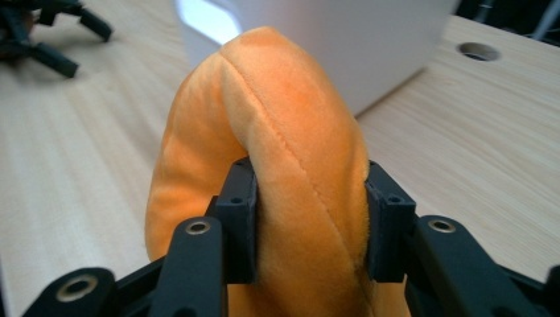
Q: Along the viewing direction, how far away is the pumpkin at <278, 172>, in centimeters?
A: 7.7
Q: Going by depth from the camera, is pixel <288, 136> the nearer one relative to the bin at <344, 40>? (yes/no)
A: yes
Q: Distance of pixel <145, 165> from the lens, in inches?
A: 9.7
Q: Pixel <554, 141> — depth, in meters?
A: 0.256
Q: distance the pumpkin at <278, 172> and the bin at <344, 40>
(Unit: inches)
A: 6.2
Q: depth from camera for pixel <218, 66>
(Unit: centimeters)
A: 8.7
